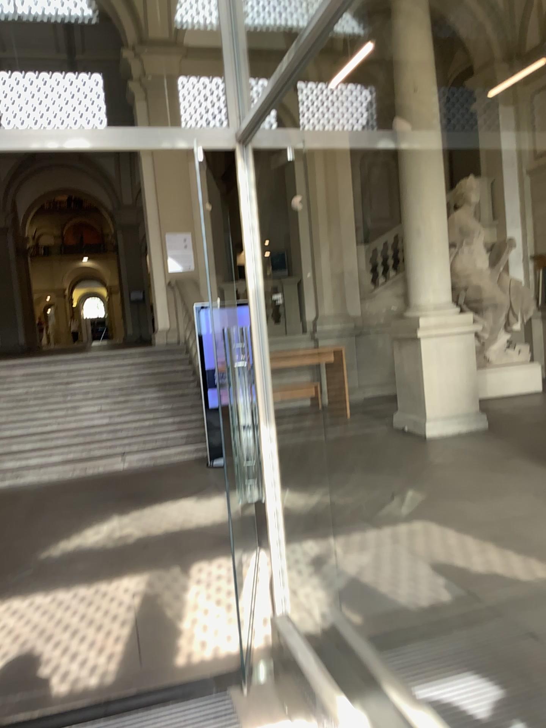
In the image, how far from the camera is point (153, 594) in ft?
11.6

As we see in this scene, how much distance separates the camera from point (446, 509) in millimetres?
4574

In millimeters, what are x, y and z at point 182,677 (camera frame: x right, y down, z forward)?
(-400, 1431, 2695)

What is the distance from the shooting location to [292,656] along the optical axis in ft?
7.07

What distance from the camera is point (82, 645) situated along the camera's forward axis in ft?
9.88

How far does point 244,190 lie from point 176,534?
2915 mm

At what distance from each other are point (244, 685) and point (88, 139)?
2413 millimetres

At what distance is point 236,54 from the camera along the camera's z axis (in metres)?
2.56

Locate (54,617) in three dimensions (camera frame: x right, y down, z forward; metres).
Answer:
(-1.20, 1.44, 3.33)

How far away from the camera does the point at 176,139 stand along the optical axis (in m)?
2.48

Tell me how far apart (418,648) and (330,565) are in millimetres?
1080

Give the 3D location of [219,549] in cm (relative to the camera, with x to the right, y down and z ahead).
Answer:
(-37, 135, 422)

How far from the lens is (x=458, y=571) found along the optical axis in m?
3.52

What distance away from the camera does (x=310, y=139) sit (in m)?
2.49

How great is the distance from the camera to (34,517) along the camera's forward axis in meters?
4.97

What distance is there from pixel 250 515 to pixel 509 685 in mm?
2798
